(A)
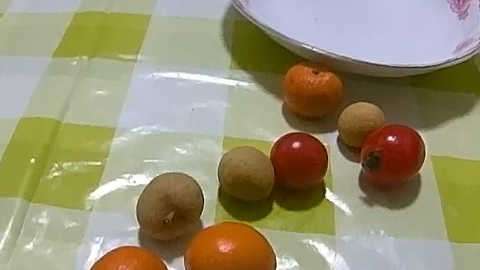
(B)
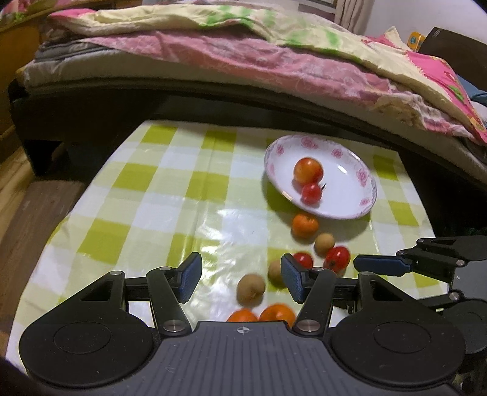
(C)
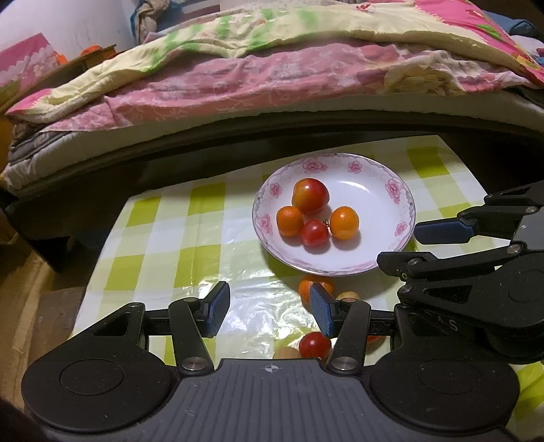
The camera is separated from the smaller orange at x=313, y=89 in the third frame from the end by 261 mm.
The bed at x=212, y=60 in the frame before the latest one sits 321 mm from the camera.
